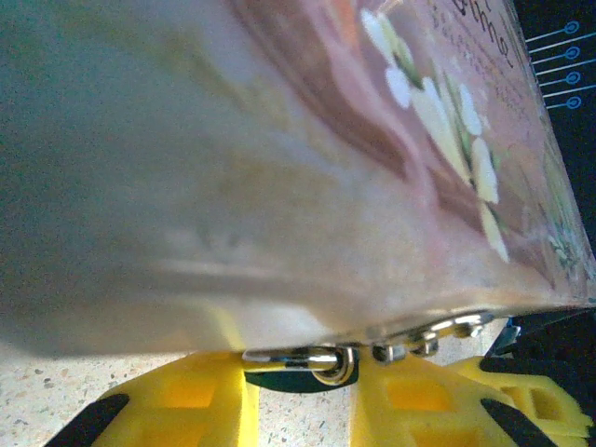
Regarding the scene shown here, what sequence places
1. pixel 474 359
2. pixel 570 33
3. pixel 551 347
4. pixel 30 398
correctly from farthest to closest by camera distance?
pixel 570 33 → pixel 551 347 → pixel 474 359 → pixel 30 398

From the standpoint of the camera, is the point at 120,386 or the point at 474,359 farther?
the point at 474,359

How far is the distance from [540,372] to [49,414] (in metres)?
0.177

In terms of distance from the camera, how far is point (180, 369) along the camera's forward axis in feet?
0.236

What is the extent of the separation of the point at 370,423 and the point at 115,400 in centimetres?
4.3

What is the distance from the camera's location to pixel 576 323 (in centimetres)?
15.8

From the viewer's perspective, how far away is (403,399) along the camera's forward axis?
0.071m

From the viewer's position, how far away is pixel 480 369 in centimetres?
14.0

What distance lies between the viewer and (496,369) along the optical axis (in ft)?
0.460

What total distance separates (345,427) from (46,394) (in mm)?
189

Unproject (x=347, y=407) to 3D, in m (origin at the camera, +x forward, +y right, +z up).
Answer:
(0.075, 0.010, -0.039)

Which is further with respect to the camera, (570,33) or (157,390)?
(570,33)

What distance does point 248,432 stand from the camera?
64mm

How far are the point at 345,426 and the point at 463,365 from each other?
0.134 m

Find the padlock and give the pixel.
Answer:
(300, 376)

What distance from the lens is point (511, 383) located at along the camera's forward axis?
0.448 feet

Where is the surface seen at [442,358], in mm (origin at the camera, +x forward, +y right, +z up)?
(367, 147, -138)

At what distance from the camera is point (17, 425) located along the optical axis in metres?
0.111
